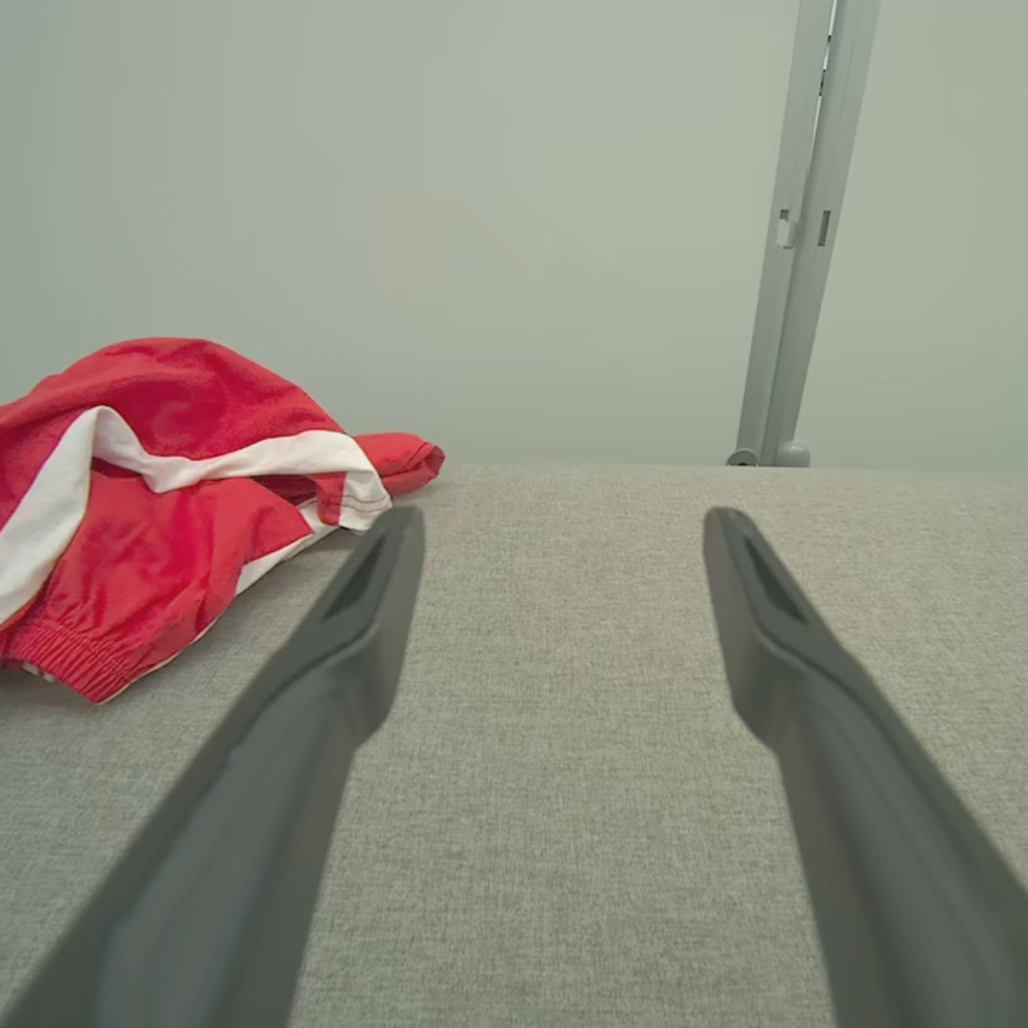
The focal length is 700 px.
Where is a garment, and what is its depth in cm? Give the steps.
Position in the image: (116, 516)
Edge pixels: (41, 382), (207, 630)
Size in pixels = √((207 - 41)² + (630 - 382)²) = 298 px
Actual size ≈ 12.9 cm
Depth = focal length · actual size / size in pixels = 700 · 12.9 / 298 = 30.3 cm
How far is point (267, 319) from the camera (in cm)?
73.8
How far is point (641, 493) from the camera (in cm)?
43.7
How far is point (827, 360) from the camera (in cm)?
77.7
